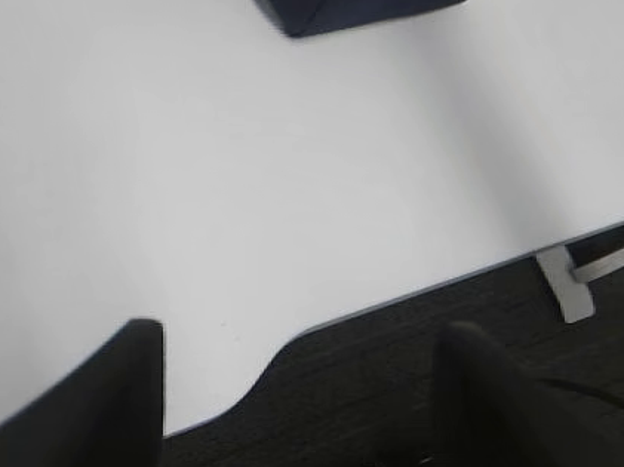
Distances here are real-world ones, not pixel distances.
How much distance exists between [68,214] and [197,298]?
79 millimetres

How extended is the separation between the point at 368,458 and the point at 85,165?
744 millimetres

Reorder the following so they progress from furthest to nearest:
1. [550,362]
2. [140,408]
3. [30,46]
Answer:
1. [550,362]
2. [30,46]
3. [140,408]

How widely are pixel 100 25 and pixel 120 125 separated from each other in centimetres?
6.7

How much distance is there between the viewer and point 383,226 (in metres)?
0.397

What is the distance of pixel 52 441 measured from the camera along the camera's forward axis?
79 mm

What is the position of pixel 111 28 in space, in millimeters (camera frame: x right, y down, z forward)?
(-115, -118, 413)

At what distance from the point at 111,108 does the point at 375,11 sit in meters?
0.166

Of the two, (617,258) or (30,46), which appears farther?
(617,258)

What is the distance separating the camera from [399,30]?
1.479ft

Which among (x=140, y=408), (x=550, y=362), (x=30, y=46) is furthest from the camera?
(x=550, y=362)

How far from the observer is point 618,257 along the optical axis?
1161mm

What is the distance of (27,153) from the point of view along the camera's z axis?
374mm

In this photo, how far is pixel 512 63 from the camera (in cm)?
45.7

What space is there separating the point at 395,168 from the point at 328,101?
55mm

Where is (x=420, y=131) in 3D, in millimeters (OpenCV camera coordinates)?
(63, -60, 425)

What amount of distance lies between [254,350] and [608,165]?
241 millimetres

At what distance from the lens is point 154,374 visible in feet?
0.362

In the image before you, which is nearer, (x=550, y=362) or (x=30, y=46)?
(x=30, y=46)

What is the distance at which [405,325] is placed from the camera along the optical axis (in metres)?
1.103

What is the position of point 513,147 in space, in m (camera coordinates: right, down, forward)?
(0.119, -0.051, 0.432)

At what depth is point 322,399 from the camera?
103.1cm
